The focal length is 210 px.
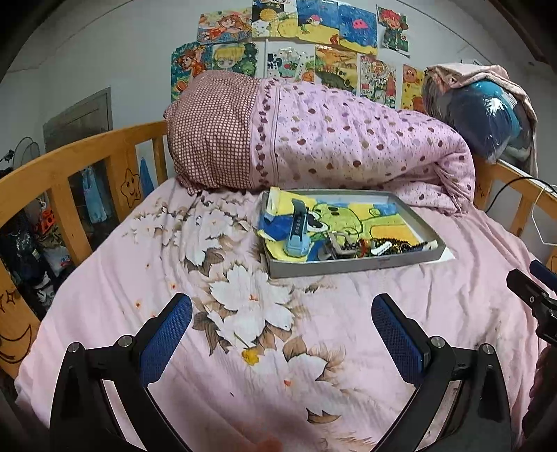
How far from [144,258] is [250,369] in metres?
0.24

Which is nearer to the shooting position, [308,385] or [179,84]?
[308,385]

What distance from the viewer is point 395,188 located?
562 mm

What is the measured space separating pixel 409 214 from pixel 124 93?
1.57 meters

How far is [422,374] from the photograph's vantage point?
5.1cm

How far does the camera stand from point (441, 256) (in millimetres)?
351

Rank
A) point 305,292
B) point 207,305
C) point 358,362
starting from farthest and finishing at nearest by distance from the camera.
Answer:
point 305,292, point 207,305, point 358,362

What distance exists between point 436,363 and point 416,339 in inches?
0.58

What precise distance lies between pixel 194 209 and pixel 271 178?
0.661 feet

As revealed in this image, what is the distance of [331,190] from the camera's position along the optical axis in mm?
512

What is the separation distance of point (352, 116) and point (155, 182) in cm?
119.1

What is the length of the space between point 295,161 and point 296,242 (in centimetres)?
23.0

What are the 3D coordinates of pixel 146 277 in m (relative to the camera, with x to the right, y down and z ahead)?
(-0.198, 0.064, 0.270)

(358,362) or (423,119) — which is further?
(423,119)

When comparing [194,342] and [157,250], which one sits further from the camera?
[157,250]

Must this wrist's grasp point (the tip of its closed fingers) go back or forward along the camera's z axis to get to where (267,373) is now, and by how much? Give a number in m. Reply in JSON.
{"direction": "forward", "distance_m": 0.053}

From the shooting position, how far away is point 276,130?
47.3cm

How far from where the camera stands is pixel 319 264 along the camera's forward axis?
30.2 cm

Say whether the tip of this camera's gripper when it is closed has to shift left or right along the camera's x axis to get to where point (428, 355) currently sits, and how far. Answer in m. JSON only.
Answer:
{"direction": "right", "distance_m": 0.054}

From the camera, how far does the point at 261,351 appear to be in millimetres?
207

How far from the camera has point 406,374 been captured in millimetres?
61

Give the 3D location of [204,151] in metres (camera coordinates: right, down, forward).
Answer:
(-0.187, -0.209, 0.482)

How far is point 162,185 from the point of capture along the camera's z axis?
1.719ft

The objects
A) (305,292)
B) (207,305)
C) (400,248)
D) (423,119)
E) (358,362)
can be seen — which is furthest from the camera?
(423,119)

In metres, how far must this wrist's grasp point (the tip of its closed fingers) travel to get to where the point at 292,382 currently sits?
0.12

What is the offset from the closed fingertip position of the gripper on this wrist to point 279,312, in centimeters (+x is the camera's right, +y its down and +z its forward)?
(0.0, 6.4, 12.8)

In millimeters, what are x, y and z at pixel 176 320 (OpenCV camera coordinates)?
(-51, 42, 91)
